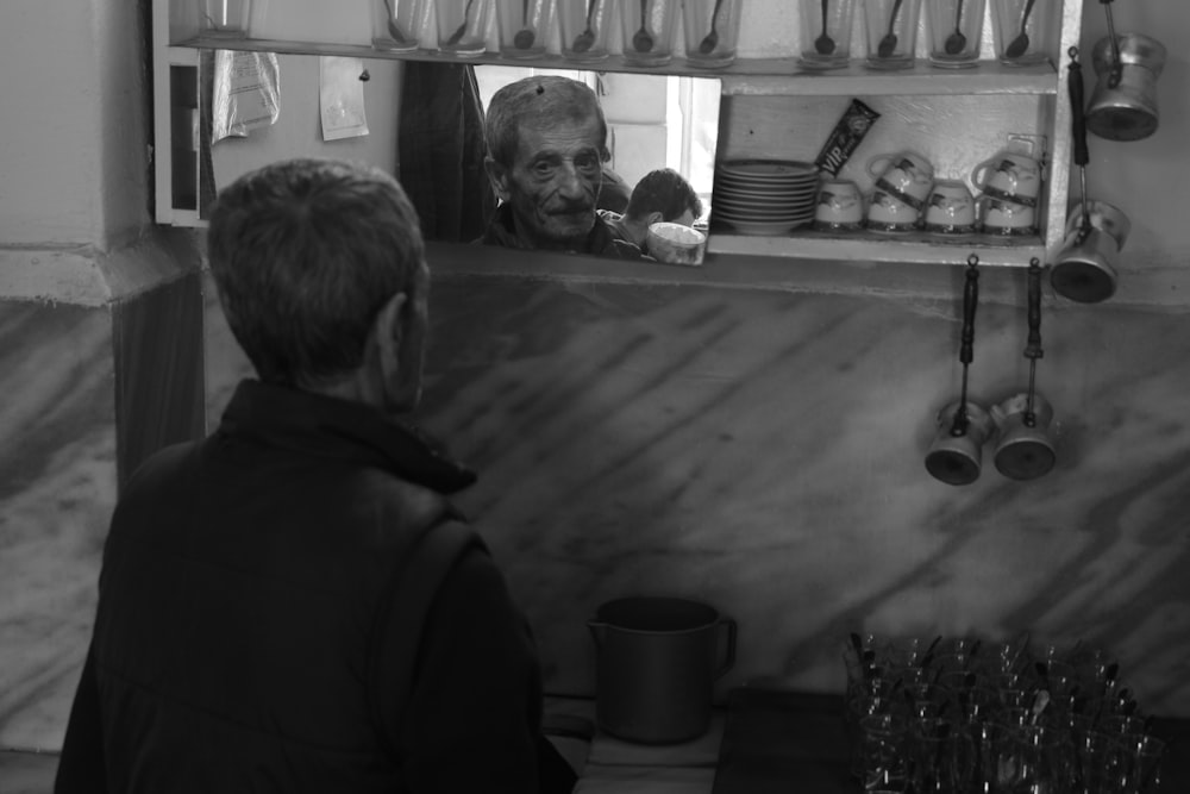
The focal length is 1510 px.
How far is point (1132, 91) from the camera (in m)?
1.93
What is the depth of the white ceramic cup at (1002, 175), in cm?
204.7
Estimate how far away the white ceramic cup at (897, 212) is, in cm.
208.2
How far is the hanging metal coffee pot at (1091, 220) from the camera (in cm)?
196.0
